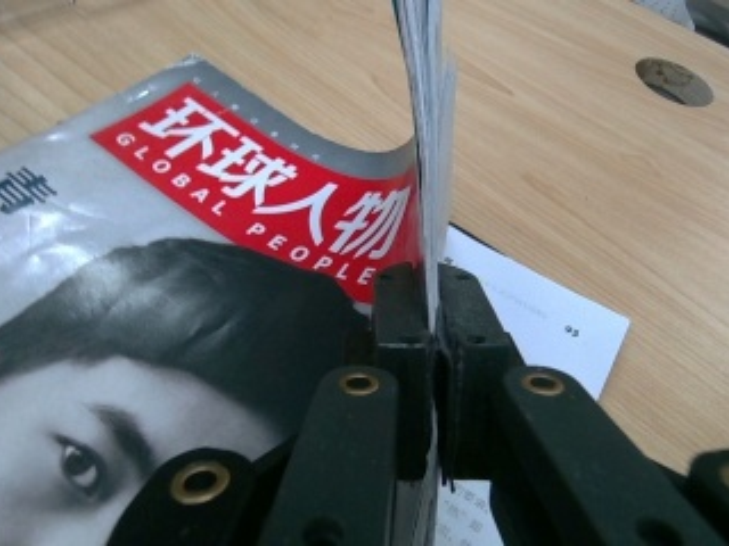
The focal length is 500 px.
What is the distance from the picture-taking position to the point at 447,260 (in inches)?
7.29

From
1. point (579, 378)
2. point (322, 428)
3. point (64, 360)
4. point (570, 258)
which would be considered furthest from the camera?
point (570, 258)

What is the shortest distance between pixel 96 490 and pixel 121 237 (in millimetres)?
80

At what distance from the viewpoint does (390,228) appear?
0.616 feet

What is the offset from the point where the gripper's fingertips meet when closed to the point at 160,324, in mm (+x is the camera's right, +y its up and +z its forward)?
(-74, -9, 40)

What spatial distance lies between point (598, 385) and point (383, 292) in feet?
0.346

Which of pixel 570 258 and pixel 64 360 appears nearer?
pixel 64 360

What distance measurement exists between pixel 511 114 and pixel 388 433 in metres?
0.222

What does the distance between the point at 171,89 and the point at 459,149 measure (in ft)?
0.420

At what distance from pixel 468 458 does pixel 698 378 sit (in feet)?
0.455

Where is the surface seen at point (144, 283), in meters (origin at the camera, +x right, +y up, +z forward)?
(-0.070, -0.003, 0.159)

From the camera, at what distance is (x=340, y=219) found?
18.7 centimetres

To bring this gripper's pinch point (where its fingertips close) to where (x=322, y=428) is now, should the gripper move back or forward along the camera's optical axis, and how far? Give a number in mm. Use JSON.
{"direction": "back", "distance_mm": 50}

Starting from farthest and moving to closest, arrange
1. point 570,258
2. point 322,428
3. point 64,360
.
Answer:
point 570,258 → point 64,360 → point 322,428

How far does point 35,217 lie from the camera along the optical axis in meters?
0.165

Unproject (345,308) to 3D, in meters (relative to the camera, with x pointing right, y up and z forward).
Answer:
(-0.006, -0.012, 0.166)

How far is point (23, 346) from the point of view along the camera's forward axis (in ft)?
0.456

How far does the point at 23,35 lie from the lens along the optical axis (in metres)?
0.223

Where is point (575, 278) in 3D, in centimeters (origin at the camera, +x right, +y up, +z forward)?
(8.2, -0.2, 19.0)

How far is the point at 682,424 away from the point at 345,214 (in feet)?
0.451

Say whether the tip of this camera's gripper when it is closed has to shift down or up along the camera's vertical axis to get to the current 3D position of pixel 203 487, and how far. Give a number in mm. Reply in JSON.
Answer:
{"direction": "down", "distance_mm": 19}

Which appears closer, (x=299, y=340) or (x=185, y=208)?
(x=299, y=340)

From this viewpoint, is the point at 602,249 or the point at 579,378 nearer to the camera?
the point at 579,378

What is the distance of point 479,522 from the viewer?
0.135 m

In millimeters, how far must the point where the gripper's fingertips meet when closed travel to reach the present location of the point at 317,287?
63

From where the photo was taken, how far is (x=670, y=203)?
225 millimetres

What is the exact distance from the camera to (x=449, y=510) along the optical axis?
0.135 metres
